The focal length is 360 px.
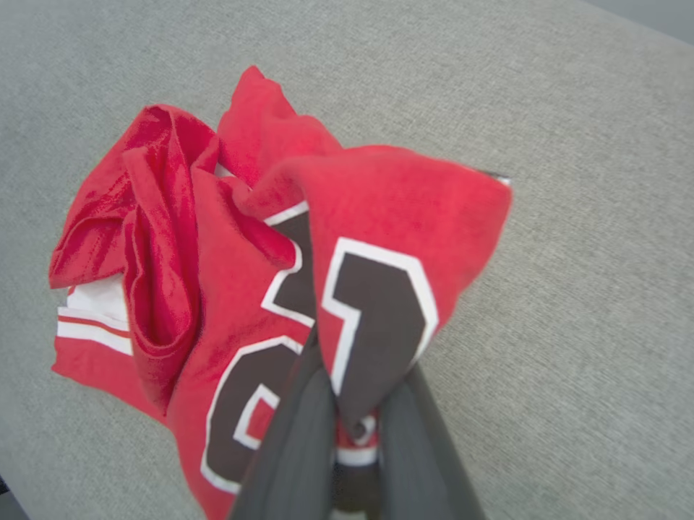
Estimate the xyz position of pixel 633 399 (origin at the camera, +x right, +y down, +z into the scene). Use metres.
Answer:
(0.126, 0.061, 0.155)

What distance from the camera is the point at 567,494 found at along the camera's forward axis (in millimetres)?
148

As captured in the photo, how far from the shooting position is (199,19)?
26.4 cm

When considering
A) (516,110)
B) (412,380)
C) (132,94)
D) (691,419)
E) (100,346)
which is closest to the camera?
(412,380)

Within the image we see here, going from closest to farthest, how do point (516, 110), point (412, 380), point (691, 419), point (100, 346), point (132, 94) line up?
point (412, 380) → point (691, 419) → point (100, 346) → point (516, 110) → point (132, 94)

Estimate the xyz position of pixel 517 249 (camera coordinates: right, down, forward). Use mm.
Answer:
(86, -5, 181)

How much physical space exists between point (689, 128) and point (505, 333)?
0.165 metres

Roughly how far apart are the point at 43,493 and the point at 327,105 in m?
0.283

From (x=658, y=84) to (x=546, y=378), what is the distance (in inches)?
7.68

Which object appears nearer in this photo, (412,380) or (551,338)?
(412,380)

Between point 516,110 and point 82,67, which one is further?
point 82,67

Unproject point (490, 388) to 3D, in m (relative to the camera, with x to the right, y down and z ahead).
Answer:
(0.065, 0.059, 0.163)

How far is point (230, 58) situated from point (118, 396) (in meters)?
0.225

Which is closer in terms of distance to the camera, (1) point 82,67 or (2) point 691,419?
(2) point 691,419

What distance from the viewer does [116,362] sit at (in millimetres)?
179

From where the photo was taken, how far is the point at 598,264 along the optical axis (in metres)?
0.174

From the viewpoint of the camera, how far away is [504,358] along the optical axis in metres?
0.166

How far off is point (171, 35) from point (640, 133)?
32.1 centimetres

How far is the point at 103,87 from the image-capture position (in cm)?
25.6

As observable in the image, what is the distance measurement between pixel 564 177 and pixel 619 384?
10.5cm

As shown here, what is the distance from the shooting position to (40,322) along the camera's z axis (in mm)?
214

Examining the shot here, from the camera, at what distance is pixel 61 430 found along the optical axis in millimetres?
197

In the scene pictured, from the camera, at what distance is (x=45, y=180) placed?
24.1 cm
